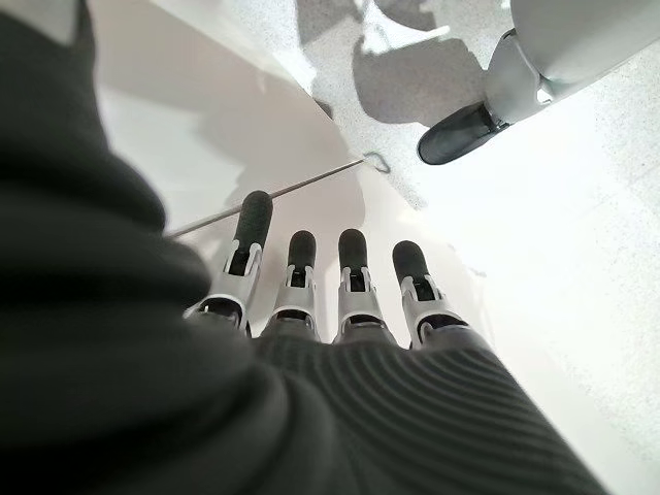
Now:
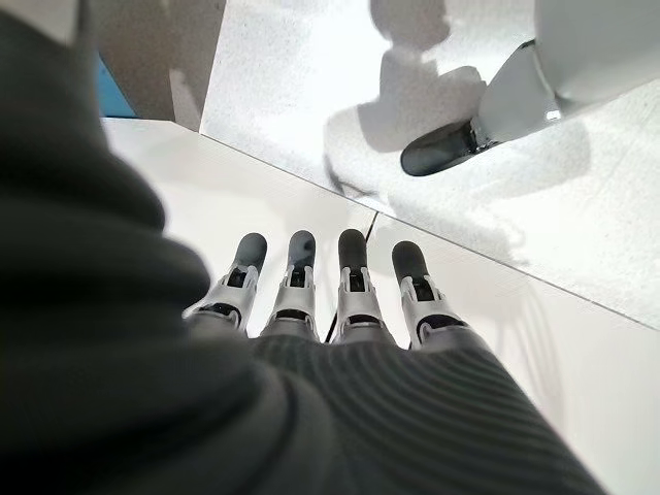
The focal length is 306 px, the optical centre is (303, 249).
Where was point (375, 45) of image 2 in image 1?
out of view
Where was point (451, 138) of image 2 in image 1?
[469, 120]
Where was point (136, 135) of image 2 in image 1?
out of view
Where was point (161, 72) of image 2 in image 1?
out of view
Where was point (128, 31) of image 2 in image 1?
out of view
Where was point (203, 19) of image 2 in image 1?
out of view
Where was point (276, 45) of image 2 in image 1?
out of view
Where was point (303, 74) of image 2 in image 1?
out of view
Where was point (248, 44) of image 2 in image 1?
out of view
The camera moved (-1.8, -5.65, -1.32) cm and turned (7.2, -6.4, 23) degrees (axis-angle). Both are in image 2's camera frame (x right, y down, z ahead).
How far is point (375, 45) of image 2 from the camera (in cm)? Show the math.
Match in image 1: out of view, so can't triangulate
Depth ≈ 47.9 cm
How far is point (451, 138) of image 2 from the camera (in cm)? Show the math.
Match in image 1: (469, 120)
Lens distortion: small
Corrected for the turn = (469, 120) rotated by (-7.2, 6.4, -23) degrees = (446, 96)
Shift in y = 96 - 138 = -42 px
Pixels from centre = 96 - 249 = -153 px
Depth = (focal length · move down - pixels from centre · move ahead) / shift = (306 · (-5.65) - (-153) · (-1.32)) / (-42) = (-1728.9 - 201.96) / (-42) = -1930.86 / (-42) = 46.0 cm
